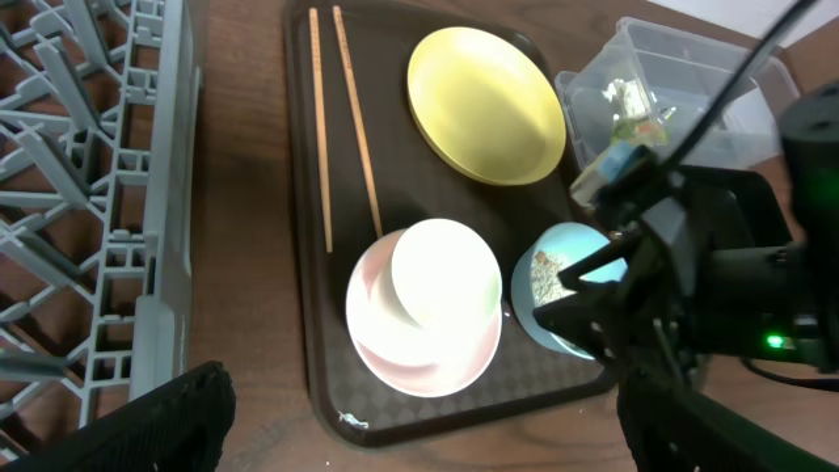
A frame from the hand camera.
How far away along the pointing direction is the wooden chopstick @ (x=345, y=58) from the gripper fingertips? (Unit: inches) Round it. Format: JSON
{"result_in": 14}

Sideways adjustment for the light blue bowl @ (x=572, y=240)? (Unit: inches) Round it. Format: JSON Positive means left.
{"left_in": -5}

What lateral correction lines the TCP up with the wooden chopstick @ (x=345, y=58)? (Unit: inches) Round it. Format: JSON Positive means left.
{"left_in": 3}

